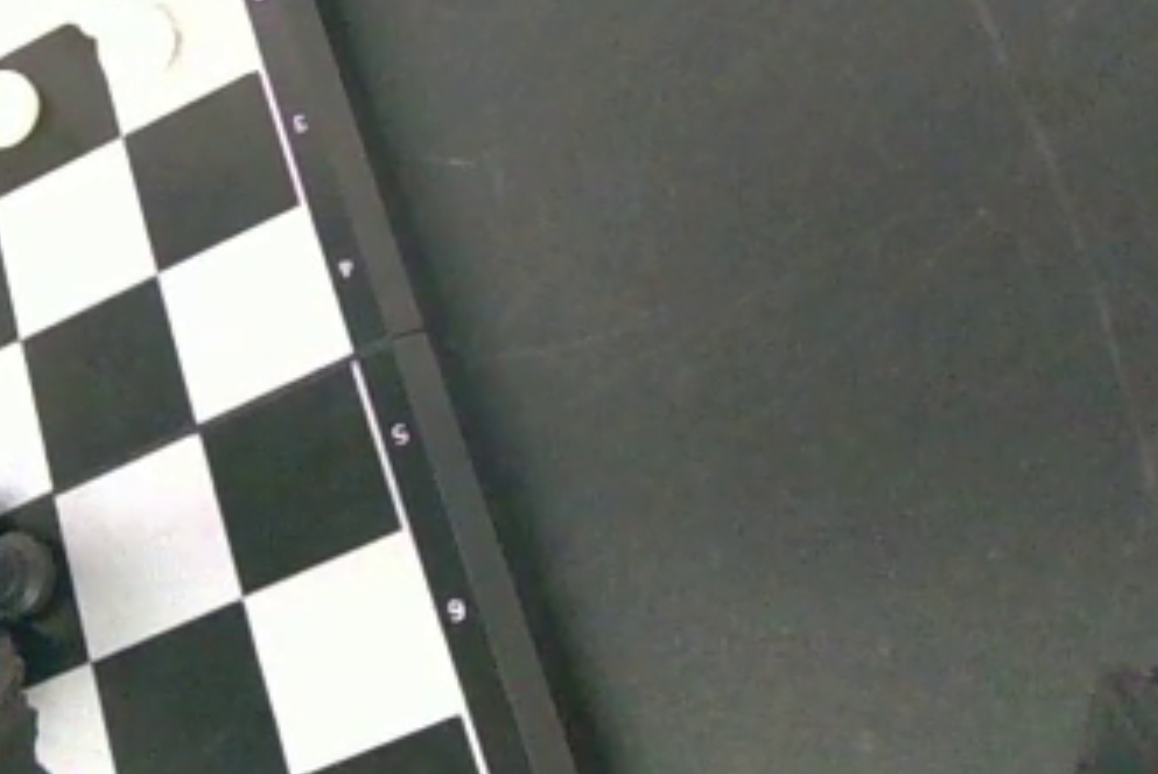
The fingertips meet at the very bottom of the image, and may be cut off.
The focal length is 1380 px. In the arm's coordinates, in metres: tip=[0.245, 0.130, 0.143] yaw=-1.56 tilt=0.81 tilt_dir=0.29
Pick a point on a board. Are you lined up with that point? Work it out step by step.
Board: at (141, 330)
Where the gripper would land if it went straight down: (794, 736)
Gap right in the image ≈ -0.115 m
Gap up in the image ≈ 0.072 m
Image right, in the arm's axes = (cos(yaw), sin(yaw)) = (cos(-1.56), sin(-1.56)) = (0.011, -1.000)
Image up, in the arm's axes = (-sin(yaw), cos(yaw)) = (1.000, 0.011)
Move = gap right × image right + gap up × image up = -0.115 × (0.011, -1.000) + 0.072 × (1.000, 0.011) = (0.071, 0.116) m
Goal = tip + move = (0.245, 0.130) + (0.071, 0.116) = (0.316, 0.246) m
Distance to move = √(0.071² + 0.116²) = 0.136 m
Lined up (within 0.02 m)? 0.136 ≥ 0.02, so no
